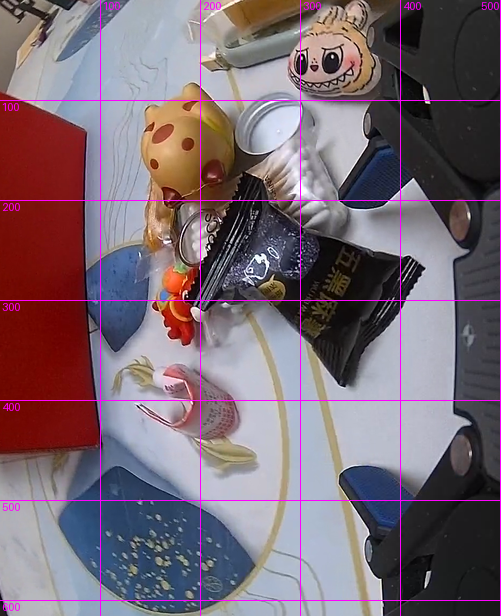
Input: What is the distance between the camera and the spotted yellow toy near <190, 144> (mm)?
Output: The spotted yellow toy near <190, 144> sits about 165 millimetres away.
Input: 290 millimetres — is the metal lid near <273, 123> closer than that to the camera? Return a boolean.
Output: true
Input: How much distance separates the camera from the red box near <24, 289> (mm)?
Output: Roughly 229 millimetres.
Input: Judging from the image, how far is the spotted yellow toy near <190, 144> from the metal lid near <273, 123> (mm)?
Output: Looks like 57 millimetres.
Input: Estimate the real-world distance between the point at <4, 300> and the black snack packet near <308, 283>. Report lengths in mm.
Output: roughly 186 millimetres
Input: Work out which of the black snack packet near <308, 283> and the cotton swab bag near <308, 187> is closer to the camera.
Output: It's the black snack packet.
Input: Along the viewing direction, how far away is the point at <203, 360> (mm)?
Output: The point at <203, 360> sits about 205 millimetres away.
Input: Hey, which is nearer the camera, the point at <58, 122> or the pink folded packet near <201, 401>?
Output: The closer one is the pink folded packet near <201, 401>.
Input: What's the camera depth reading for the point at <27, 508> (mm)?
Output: That's 301 millimetres.
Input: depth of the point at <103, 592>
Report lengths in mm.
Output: About 227 millimetres.
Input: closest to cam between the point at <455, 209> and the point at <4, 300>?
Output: It's the point at <455, 209>.
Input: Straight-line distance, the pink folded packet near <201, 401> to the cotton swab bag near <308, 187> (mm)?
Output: Around 103 millimetres.
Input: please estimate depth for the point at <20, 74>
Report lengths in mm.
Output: That's 576 millimetres.
